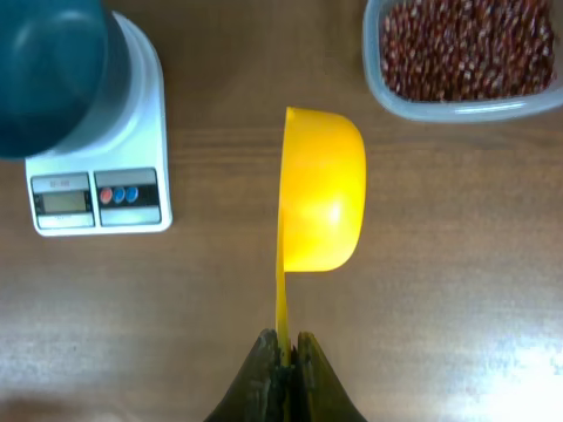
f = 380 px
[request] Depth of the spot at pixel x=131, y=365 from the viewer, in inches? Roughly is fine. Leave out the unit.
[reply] 16
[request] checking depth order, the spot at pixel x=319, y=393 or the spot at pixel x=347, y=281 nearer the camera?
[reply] spot at pixel x=319, y=393
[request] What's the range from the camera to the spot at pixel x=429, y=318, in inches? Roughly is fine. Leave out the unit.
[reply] 14
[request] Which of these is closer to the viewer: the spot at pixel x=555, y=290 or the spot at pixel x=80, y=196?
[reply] spot at pixel x=555, y=290
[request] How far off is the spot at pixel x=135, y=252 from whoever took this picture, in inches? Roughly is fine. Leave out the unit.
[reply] 16
